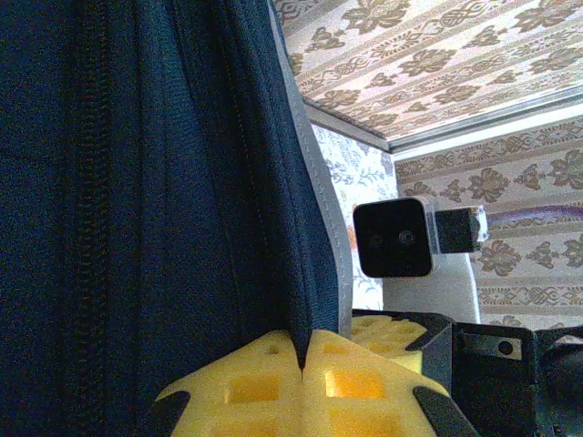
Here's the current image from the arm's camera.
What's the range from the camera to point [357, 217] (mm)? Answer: 199 mm.
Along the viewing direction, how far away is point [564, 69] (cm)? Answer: 51.6 cm.
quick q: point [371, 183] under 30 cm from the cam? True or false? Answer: False.
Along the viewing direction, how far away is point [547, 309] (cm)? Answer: 61.9 cm.
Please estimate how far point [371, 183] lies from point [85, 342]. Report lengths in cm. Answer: 60.2 cm.
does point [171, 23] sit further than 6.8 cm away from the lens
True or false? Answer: True.
